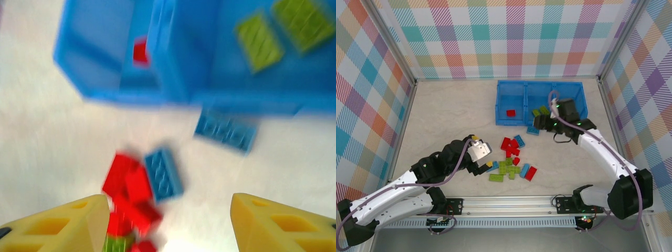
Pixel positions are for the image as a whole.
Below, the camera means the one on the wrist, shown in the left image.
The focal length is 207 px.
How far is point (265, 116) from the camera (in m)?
0.232
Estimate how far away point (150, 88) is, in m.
0.310
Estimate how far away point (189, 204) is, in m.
0.259
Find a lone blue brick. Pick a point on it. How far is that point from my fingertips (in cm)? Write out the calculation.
Where the fingertips would meet: at (168, 204), depth ≈ 9.3 cm
Lone blue brick: at (226, 131), depth ≈ 22.9 cm
Forward = object depth - fingertip depth = 22.9 - 9.3 = 13.6 cm
Right of the fingertips ≈ 6.6 cm
Down from the fingertips ≈ -3.0 cm
Distance = √(forward² + right² + down²) = √(13.6² + 6.6² + (-3.0)²) = 15.4 cm
